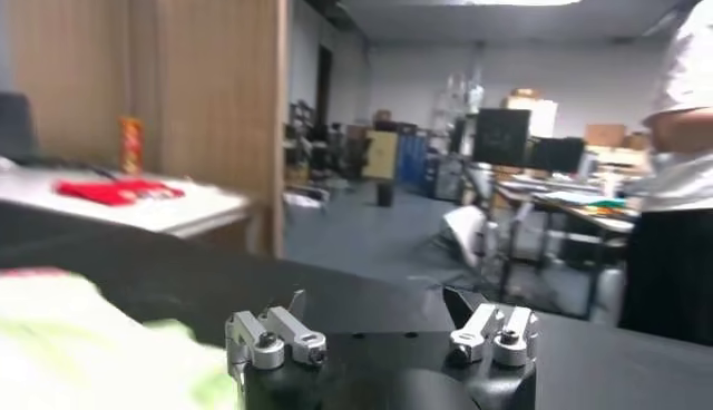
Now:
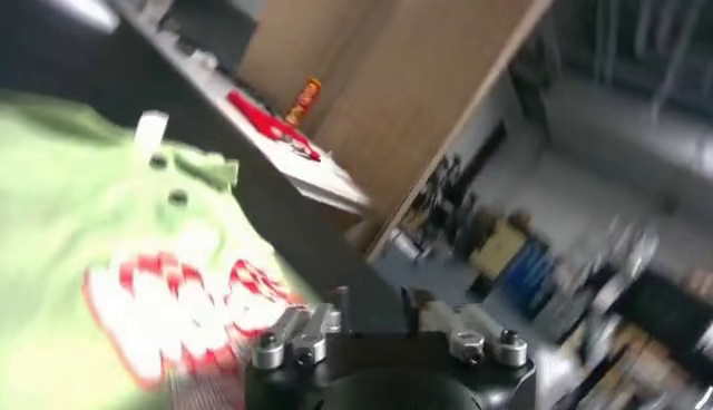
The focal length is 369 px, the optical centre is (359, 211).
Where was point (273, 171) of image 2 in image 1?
[147, 234]
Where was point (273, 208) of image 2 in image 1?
[160, 266]
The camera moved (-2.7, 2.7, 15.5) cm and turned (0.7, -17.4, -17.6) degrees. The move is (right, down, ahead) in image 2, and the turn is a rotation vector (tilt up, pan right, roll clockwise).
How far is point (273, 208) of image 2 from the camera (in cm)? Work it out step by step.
Same point in image 1: (160, 266)
Lens distortion: small
Corrected for the turn = (160, 266) rotated by (-0.7, 17.4, 17.6) degrees = (279, 224)
Shift in y = 224 - 208 = 16 px
Pixels from centre = 224 - 211 = 13 px
Depth = (focal length * move down - pixels from centre * move ahead) / shift = (369 * 2.7 - 13 * 15.5) / 16 = (996.3 - 201.5) / 16 = 794.8 / 16 = 49.7 cm
